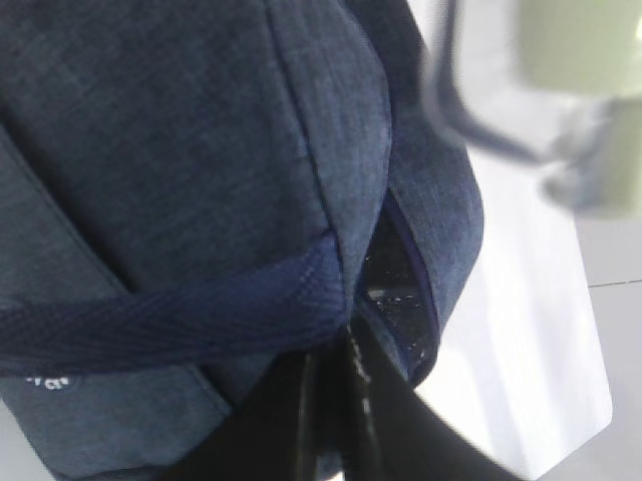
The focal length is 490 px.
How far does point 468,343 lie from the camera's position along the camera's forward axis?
434mm

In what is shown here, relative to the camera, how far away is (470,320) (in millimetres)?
443

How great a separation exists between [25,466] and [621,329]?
76.2cm

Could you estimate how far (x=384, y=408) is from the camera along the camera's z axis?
3.34 inches

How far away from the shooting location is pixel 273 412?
0.08 metres

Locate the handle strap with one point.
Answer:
[172,316]

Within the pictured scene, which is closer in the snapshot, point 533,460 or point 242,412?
point 242,412

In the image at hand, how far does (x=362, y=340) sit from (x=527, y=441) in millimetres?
453

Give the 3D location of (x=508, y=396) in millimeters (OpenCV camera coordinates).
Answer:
(173, 160, 461)

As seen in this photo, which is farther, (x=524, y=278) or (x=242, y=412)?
(x=524, y=278)

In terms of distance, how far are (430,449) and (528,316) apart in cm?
49.0

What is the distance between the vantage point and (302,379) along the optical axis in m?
0.10

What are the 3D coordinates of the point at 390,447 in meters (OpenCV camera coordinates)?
(0.010, 0.033, 0.073)

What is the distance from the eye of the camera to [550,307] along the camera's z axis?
1.818ft

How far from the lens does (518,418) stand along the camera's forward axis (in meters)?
0.47

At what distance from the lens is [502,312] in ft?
1.58

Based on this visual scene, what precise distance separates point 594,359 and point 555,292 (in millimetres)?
115
